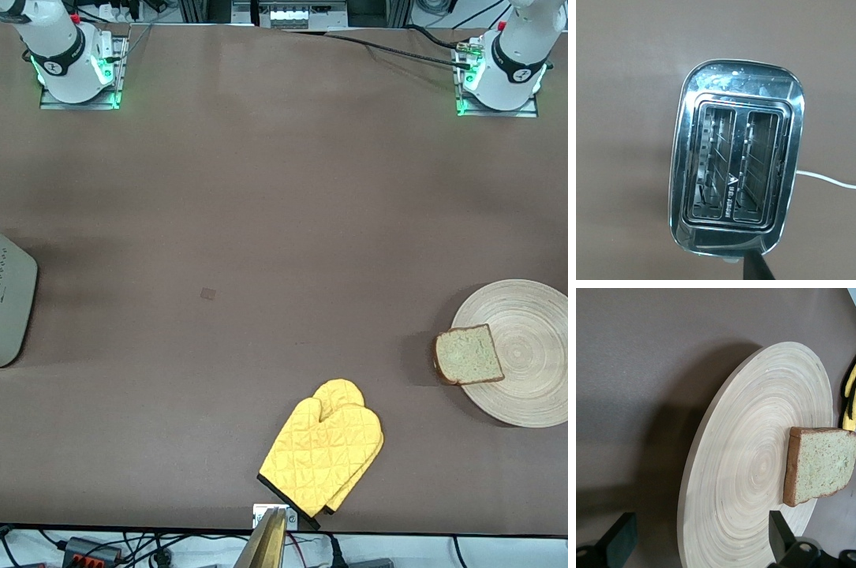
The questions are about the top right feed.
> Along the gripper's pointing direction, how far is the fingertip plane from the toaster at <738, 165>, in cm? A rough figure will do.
It's 20 cm.
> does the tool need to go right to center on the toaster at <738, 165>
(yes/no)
Yes
